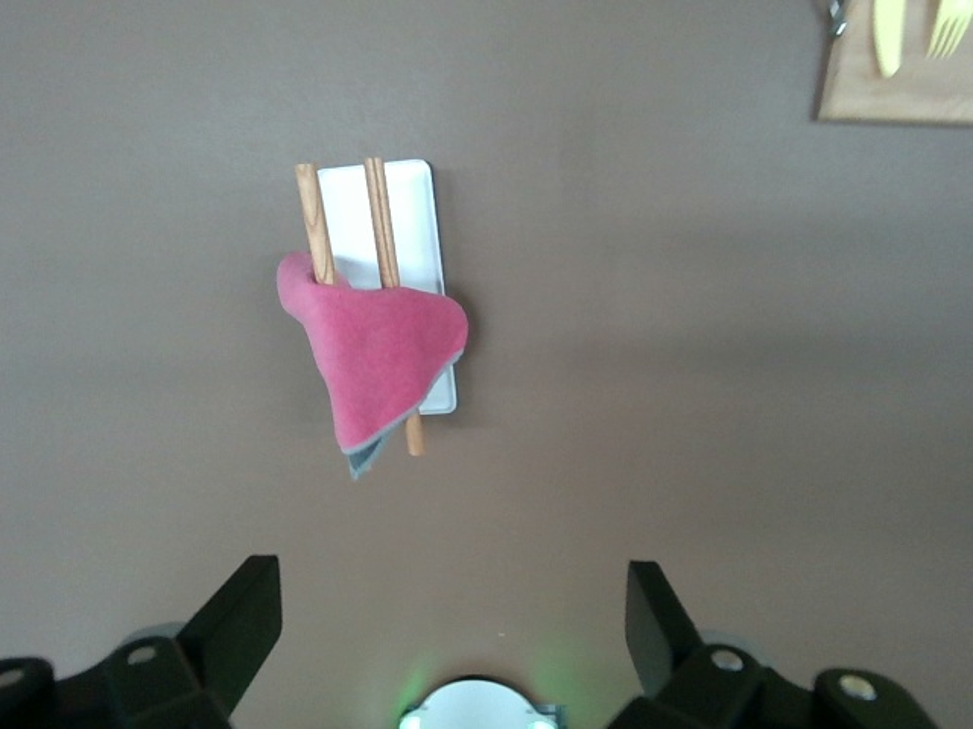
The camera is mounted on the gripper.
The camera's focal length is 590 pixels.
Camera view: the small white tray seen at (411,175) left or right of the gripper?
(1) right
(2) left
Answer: 2
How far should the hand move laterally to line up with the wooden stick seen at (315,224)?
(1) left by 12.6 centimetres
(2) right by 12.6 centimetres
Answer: 1
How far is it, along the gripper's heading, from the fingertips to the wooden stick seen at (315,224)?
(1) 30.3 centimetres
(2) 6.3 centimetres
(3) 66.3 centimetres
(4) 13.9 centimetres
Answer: 1
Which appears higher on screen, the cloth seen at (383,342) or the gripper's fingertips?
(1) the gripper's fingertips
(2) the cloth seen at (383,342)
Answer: 2
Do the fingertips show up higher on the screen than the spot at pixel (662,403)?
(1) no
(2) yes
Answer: 1
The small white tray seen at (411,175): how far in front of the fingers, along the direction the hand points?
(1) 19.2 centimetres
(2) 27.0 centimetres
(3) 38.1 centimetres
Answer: 3
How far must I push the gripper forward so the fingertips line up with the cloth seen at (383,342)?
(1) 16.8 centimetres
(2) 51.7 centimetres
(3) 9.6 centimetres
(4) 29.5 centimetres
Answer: 4
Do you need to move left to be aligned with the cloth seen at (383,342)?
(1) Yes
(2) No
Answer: 1
